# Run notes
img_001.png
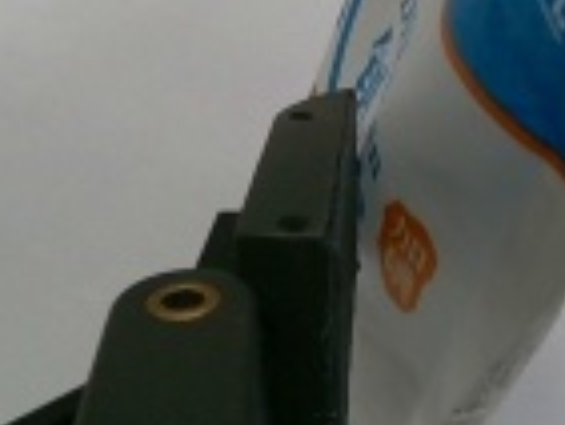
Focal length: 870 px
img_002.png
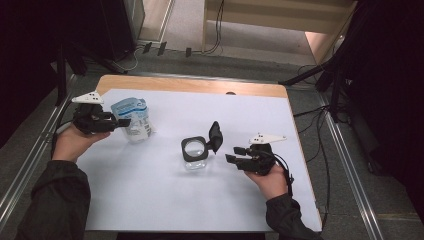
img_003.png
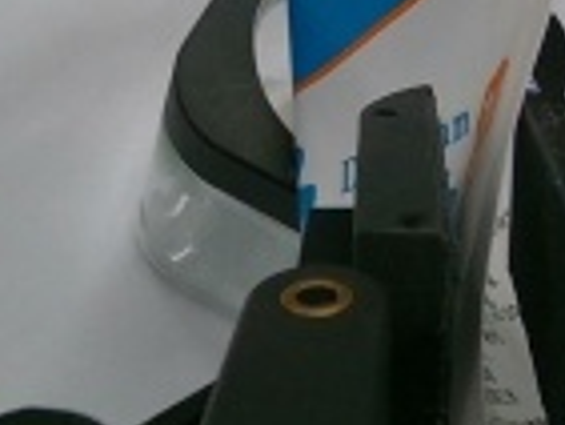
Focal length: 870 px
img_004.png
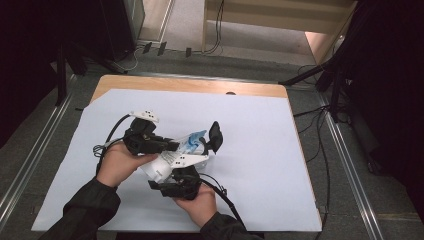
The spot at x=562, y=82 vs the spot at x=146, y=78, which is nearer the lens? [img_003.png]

the spot at x=562, y=82

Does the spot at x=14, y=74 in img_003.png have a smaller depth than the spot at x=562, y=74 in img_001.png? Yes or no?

no

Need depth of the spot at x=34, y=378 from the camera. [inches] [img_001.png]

8 inches

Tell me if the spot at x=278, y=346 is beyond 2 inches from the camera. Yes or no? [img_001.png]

yes

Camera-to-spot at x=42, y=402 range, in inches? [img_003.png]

8 inches

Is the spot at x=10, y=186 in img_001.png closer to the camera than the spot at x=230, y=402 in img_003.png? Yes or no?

no

